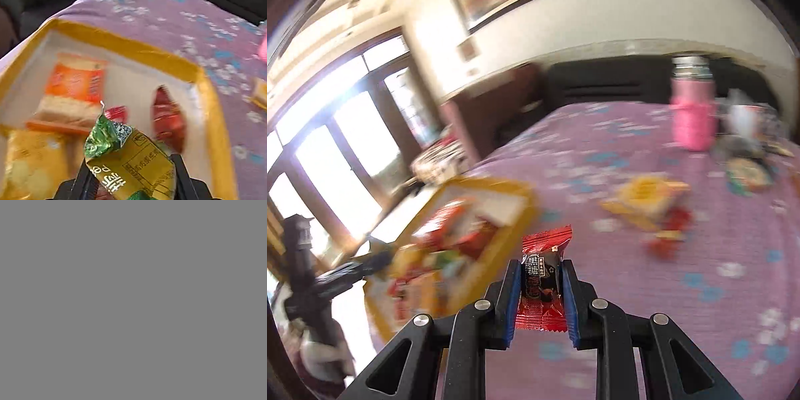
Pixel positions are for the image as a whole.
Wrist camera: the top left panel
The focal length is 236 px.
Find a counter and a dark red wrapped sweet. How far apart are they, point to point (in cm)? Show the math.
Counter: at (258, 166), depth ~ 27.4 cm
Dark red wrapped sweet: at (168, 117), depth ~ 23.9 cm
Offset across the image ~ 15.0 cm
Depth offset = 27.4 - 23.9 = 3.5 cm
Total distance = sqrt(offset across the image**2 + depth offset**2) = sqrt(15.0**2 + 3.5**2) = 15.4 cm
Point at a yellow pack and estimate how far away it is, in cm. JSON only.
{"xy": [33, 170], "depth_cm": 15.3}
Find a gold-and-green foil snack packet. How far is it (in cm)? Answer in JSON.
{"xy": [132, 170], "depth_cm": 9.0}
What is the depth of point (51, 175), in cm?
15.8
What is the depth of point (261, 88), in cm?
38.1
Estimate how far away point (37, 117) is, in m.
0.188
